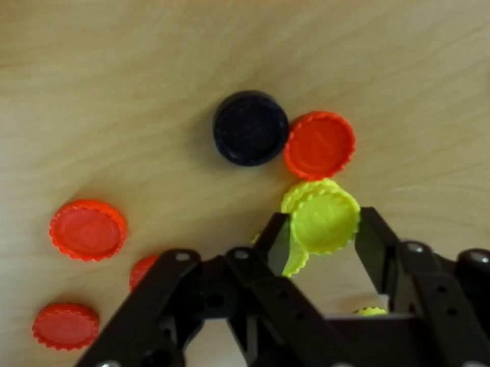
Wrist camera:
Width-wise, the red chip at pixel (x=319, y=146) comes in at 31 mm.
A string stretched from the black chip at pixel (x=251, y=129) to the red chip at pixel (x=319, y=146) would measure 33 mm.
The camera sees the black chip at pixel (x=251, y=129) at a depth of 156 mm.
